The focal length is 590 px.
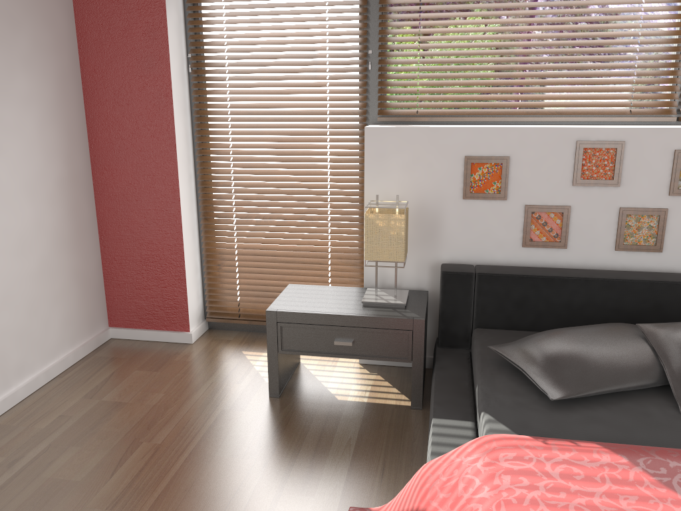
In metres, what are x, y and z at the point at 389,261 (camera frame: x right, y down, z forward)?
(0.22, 0.02, 2.60)

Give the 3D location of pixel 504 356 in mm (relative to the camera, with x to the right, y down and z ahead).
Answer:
(634, 389, 2280)

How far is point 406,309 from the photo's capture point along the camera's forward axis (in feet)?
8.59

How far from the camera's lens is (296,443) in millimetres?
2347

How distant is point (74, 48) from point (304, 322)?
185 centimetres

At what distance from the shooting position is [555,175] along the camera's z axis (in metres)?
2.67

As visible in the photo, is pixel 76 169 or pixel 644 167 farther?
pixel 76 169

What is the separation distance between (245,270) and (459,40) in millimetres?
1670

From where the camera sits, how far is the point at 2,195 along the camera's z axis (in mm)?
2555

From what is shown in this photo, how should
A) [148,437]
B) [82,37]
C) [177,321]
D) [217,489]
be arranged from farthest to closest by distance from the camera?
[177,321]
[82,37]
[148,437]
[217,489]

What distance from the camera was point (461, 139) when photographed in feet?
8.88

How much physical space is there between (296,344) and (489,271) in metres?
0.93

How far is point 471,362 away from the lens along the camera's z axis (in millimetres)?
2691

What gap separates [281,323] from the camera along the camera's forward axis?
2.61 m

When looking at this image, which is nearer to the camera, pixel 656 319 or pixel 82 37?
pixel 656 319

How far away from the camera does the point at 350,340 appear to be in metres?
2.58

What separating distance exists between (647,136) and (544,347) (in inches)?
43.6

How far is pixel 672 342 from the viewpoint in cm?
213

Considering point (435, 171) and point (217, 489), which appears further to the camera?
point (435, 171)

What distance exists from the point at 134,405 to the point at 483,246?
1.77m

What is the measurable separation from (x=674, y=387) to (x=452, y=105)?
5.32ft

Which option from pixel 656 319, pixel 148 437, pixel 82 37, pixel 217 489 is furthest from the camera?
pixel 82 37

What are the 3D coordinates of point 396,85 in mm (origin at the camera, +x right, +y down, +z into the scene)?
(282, -852, 2957)
